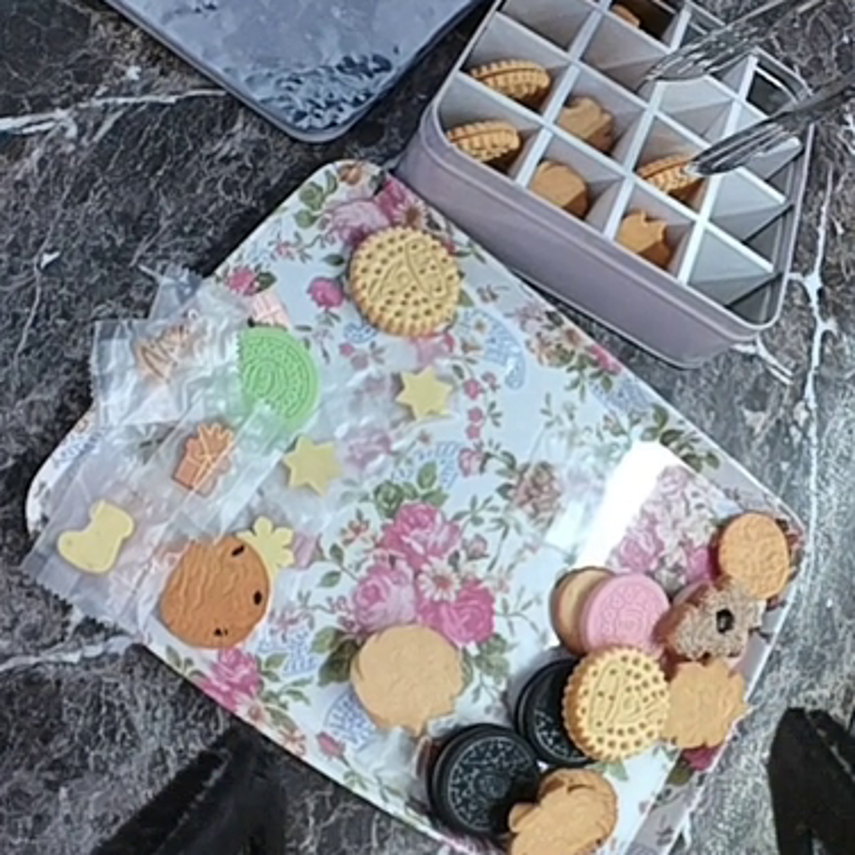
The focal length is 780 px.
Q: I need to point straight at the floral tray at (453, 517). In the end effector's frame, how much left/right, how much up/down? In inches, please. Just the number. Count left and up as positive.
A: [1.1, -4.0]
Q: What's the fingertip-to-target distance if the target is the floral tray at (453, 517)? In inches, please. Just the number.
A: 8.7
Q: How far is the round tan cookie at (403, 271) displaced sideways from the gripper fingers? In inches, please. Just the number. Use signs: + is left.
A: 2.0
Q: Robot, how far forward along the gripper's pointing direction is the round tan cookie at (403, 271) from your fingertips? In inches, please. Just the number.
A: 9.8
